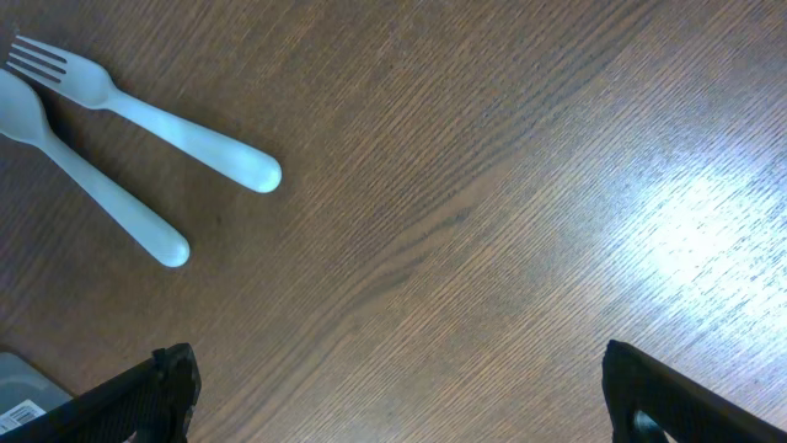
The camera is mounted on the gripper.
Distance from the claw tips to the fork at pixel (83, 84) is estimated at 24.3 cm.
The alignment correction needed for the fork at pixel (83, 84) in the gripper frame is 17.4 cm left and 4.8 cm up.
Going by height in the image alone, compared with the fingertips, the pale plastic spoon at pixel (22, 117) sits higher.
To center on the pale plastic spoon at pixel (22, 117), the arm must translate left.
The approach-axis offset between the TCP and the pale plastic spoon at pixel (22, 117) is 15.8 cm.
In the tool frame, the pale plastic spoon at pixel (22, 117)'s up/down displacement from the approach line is 3.0 cm up.
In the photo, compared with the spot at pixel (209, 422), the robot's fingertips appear higher.
